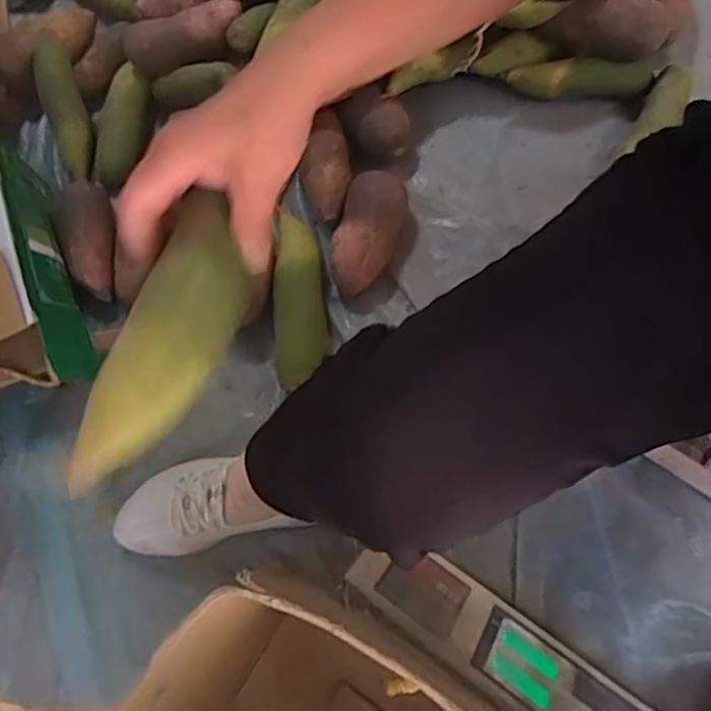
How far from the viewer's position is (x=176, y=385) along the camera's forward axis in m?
0.341

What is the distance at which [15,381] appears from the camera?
784mm

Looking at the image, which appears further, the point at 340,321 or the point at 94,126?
the point at 94,126

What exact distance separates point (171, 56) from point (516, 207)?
0.507 m

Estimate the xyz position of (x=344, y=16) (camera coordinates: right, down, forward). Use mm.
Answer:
(-6, -193, 335)

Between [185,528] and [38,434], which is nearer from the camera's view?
[185,528]

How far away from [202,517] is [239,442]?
122 mm

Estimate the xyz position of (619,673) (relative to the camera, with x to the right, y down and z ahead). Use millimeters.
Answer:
(253, 295, 628)

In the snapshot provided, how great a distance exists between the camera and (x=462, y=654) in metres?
0.599

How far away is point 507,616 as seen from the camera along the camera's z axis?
641 millimetres

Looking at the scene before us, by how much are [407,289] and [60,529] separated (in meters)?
0.476

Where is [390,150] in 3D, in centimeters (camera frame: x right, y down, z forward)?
(4.8, -27.3, 79.7)

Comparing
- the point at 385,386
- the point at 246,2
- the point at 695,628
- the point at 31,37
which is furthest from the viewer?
the point at 31,37

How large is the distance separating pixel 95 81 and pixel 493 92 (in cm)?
57.0

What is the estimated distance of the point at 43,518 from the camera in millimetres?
738

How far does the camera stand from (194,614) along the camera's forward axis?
347 millimetres

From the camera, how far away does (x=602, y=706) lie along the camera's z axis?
60.3 centimetres

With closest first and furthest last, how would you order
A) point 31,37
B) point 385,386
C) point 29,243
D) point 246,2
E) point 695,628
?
point 385,386 → point 695,628 → point 29,243 → point 246,2 → point 31,37

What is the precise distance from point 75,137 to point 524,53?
64.1 centimetres

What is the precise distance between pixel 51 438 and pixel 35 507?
0.075 m

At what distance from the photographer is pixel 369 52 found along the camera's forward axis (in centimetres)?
34.4

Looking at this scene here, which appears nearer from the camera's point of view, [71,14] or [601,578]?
[601,578]

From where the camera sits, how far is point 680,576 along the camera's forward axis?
2.141ft
